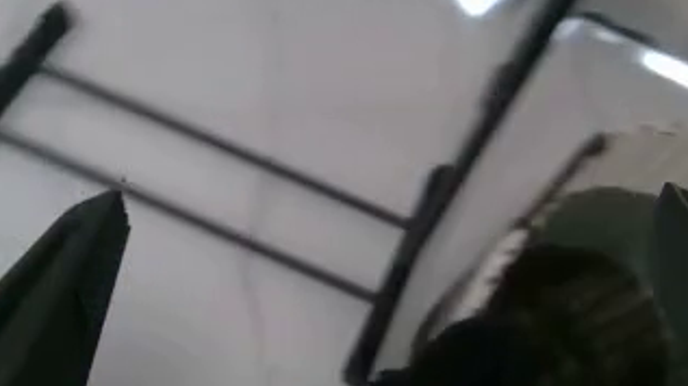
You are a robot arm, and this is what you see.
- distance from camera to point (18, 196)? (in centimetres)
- 109.3 cm.
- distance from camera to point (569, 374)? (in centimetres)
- 108.9 cm.
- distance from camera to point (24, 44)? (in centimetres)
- 118.4 cm.
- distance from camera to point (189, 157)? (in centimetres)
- 117.6 cm.
